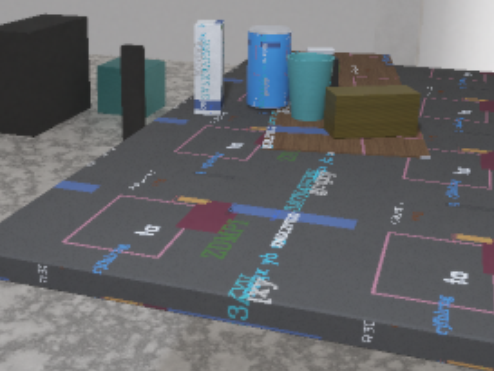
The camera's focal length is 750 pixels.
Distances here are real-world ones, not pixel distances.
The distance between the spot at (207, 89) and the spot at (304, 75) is 149 mm.
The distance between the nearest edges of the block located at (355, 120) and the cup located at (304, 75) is 34 mm.
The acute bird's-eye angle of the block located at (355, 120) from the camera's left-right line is 11 degrees.
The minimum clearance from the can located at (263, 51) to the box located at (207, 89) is 36 mm.
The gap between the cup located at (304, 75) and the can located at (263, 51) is 16 mm.
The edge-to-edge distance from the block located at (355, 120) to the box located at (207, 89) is 162 mm.
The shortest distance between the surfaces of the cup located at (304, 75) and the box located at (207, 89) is 95 mm.
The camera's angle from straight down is 69 degrees.
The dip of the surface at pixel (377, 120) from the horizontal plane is 90 degrees.
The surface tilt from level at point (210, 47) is 90 degrees.
